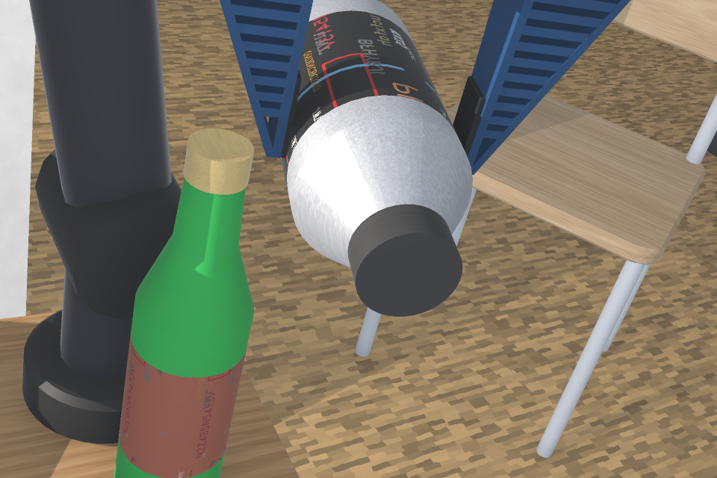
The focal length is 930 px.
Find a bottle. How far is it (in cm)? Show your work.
Location: (190, 323)
Edge pixels: (135, 299), (253, 314)
Size in pixels = sqrt((253 - 135)^2 + (314 - 299)^2) = 119 px
Real size: about 5.8 cm
Depth = focal length * real size / size in pixels = 930 * 5.8 / 119 = 45.3 cm
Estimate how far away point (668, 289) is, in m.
2.211
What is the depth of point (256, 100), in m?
0.274
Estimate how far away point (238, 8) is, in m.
0.254
